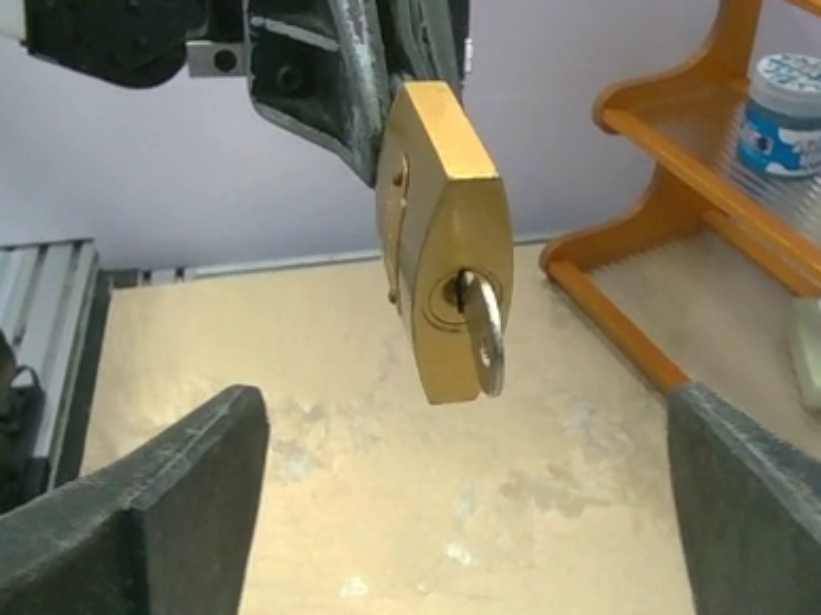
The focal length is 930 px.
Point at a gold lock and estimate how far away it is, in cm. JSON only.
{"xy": [442, 196], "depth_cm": 14.9}
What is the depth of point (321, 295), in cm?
79.7
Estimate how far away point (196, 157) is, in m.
0.809
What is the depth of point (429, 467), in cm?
65.0
